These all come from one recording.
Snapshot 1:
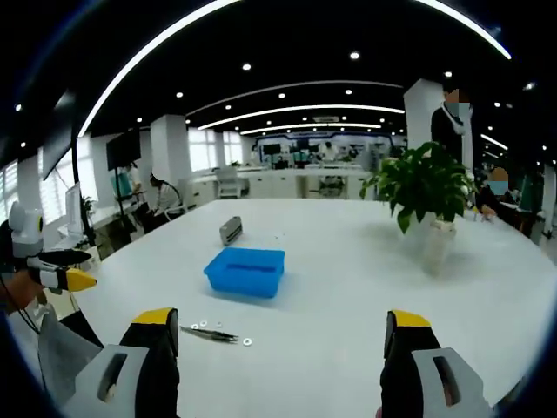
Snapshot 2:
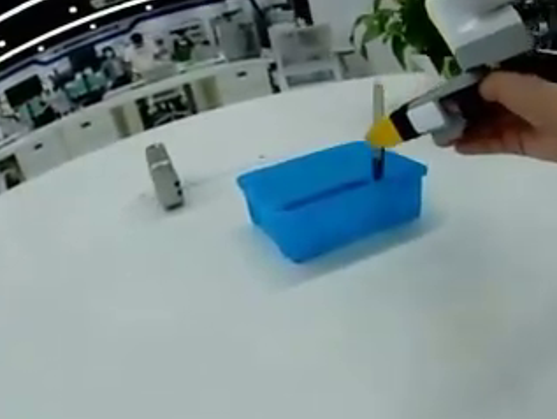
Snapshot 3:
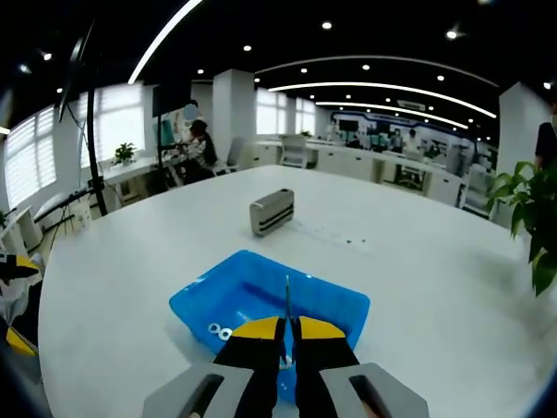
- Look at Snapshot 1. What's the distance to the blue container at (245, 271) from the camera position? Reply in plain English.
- 46.5cm, roughly.
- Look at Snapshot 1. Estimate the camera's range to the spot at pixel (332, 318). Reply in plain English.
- Its depth is about 30.1cm.
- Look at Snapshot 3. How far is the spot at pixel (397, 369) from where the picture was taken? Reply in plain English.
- 12.1cm from the camera.
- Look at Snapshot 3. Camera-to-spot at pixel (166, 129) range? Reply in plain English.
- 149.6cm from the camera.
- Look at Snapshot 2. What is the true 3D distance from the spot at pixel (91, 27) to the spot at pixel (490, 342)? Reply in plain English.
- roughly 595.1cm
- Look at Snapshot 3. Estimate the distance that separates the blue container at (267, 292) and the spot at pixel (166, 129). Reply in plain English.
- About 183.7cm.
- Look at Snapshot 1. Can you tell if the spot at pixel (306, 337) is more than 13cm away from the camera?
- yes
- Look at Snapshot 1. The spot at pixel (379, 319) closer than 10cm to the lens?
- no
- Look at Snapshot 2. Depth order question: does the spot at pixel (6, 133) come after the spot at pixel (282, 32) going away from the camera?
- yes
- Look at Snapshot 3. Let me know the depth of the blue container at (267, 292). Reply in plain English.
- The camera is 23.1cm from the blue container at (267, 292).
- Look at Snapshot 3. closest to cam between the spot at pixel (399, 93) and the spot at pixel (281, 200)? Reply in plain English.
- The spot at pixel (281, 200).
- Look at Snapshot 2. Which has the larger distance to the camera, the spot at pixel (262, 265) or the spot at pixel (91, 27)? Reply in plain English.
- The spot at pixel (91, 27) sits farther back.
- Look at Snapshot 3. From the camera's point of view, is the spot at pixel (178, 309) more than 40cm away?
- no
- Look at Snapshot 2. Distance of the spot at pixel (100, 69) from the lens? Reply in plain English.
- I'd say 473.7cm.
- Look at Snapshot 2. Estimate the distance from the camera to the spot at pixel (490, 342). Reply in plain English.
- Approximately 21.9cm.
